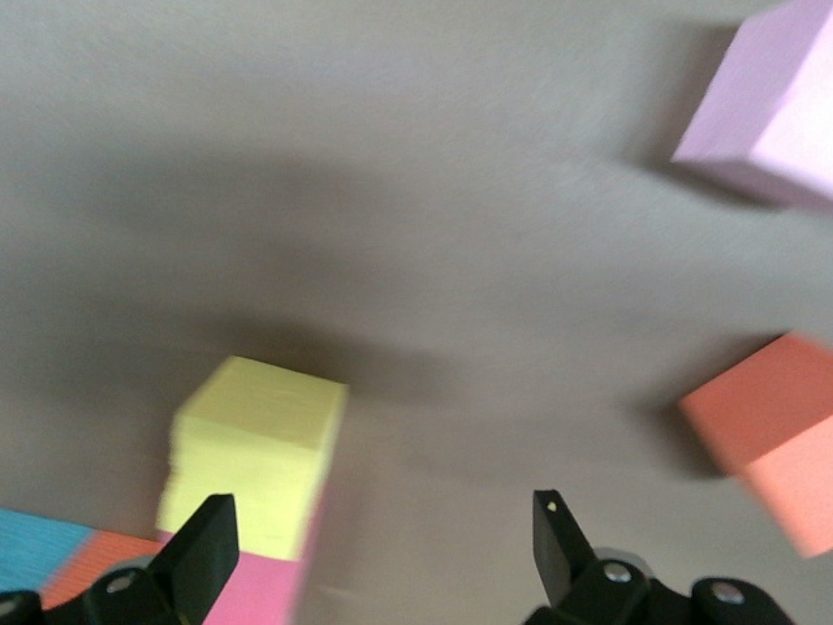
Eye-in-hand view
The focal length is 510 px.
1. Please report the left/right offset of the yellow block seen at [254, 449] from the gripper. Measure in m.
left 0.054 meters
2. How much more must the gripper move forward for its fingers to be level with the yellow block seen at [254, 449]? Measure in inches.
approximately 1.4 inches
